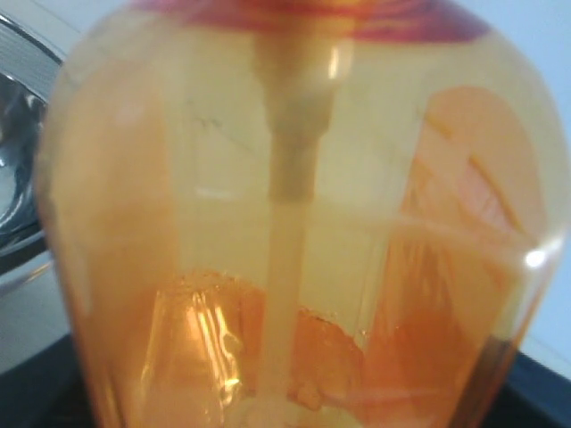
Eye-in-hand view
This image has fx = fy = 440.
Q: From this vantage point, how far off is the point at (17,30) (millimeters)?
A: Somewhere near 250 mm.
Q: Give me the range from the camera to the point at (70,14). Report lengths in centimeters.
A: I'd estimate 43.0 cm.
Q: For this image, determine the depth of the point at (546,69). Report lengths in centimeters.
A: Around 36.6 cm.
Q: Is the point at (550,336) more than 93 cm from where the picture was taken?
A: no
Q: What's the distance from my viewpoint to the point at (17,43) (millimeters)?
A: 247 mm from the camera.
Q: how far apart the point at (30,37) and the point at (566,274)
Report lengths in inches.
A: Around 20.0 in, point to point.
